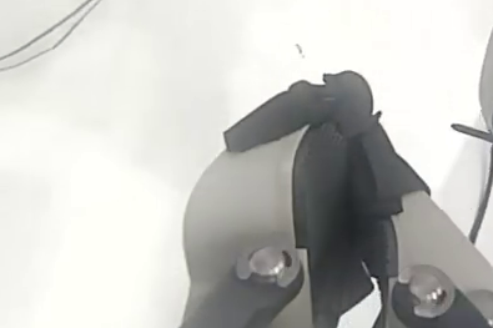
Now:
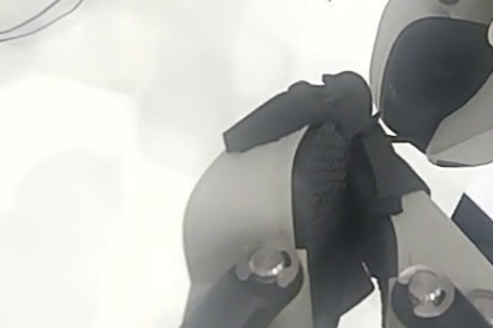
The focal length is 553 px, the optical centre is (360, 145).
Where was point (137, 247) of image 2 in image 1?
[103, 291]
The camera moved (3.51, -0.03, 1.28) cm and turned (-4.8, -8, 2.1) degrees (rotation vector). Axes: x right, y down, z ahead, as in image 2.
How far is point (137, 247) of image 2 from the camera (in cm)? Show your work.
Match in image 1: (103, 291)
Lens distortion: small
Corrected for the turn = (103, 291) rotated by (4.8, 8, -2.1) degrees = (200, 244)
Disparity in x = 200 - 137 = 63 px
Pixels from centre = 200 - 360 = -160 px
Depth = (focal length * move right - pixels from centre * move ahead) / disparity = (553 * 3.51 - (-160) * 1.28) / 63 = (1941.03 - (-204.8)) / 63 = 2145.83 / 63 = 34.1 cm
